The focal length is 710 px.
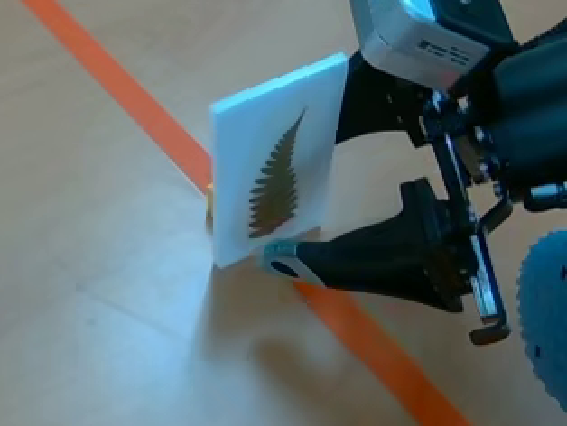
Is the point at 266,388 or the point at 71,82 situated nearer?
the point at 266,388

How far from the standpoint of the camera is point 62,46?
0.443 meters

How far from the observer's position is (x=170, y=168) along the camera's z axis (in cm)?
39.1

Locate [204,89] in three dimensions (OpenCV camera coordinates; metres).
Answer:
(-0.049, -0.075, 0.434)

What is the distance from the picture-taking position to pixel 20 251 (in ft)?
1.132

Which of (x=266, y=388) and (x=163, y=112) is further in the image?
(x=163, y=112)

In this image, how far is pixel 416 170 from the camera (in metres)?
0.414

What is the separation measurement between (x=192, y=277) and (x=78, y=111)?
0.438 feet

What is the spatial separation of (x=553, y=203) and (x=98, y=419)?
0.201 metres

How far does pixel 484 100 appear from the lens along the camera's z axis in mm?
270

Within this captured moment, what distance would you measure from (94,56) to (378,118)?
0.206 m

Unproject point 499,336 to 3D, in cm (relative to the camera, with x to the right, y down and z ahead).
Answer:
(7.6, 4.4, 26.1)

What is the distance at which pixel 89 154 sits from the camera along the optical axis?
390 mm

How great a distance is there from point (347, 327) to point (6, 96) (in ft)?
0.791

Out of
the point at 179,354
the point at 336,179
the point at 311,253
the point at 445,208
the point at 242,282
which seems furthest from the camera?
the point at 336,179

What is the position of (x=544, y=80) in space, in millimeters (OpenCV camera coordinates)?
(90, -46, 260)

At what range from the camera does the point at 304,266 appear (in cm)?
30.2

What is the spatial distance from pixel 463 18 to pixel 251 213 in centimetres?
13.4

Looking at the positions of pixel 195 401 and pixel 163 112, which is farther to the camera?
pixel 163 112

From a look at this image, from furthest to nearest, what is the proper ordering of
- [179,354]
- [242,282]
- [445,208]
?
[242,282] → [179,354] → [445,208]

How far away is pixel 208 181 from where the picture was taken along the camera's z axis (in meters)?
0.388

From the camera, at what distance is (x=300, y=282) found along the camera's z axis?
1.164 feet

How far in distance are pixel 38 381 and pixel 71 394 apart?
16mm
